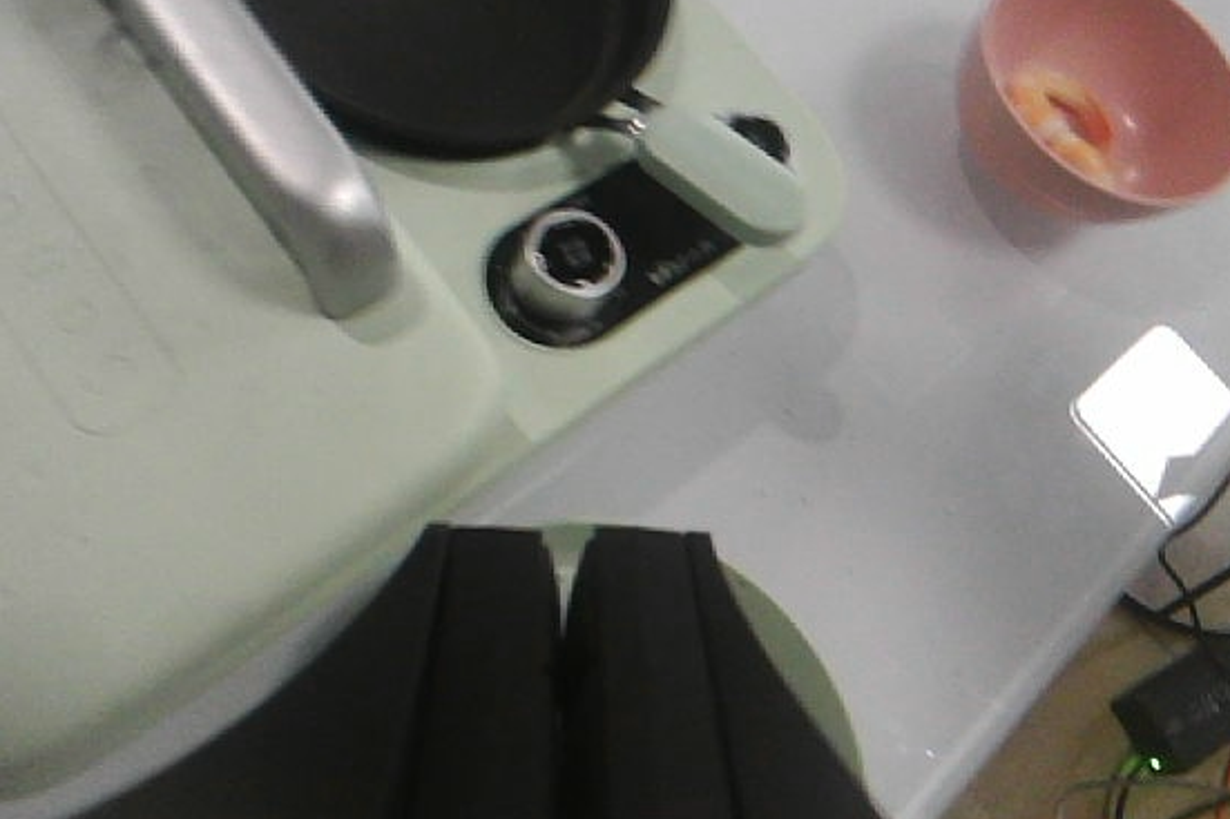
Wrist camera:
- Grasp planning: width of the pink round bowl at column 1086, row 23 in cm? A rough figure will do. Return JSON.
- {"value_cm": 14}
